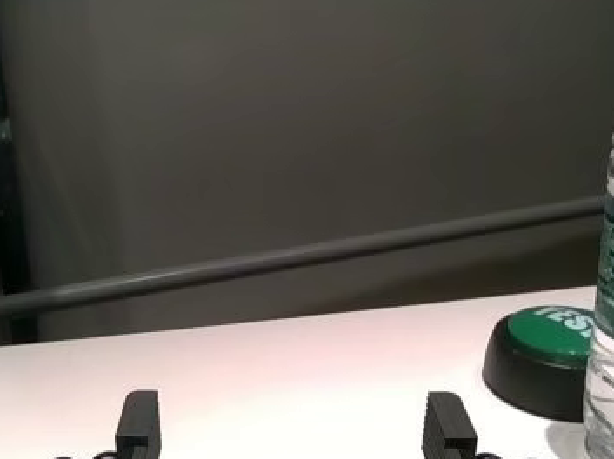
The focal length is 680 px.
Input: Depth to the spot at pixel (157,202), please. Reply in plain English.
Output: 34.4 inches.
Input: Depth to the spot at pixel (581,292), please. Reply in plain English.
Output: 20.5 inches.
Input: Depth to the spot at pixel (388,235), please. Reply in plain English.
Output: 29.9 inches.
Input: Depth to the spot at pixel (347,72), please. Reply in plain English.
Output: 35.5 inches.
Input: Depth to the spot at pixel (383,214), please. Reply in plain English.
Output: 38.6 inches.
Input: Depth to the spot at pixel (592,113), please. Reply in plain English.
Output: 40.7 inches.
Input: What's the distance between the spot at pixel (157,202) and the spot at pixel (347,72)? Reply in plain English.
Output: I'd say 11.9 inches.
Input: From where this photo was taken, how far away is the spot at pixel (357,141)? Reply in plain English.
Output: About 36.8 inches from the camera.
